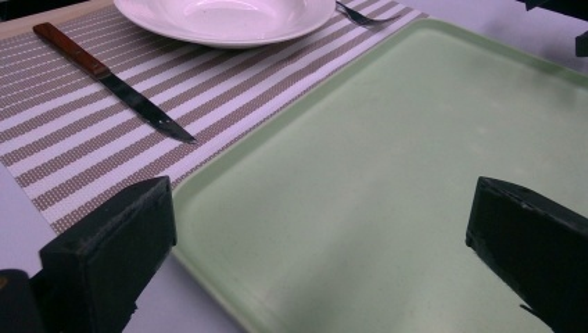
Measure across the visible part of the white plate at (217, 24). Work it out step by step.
True size ≈ 15.3 cm
Edges: (136, 24), (323, 24)
Apparent size = 323 − 136 = 187 px
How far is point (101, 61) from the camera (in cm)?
25.8
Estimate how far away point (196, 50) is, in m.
0.282
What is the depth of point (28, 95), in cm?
22.3
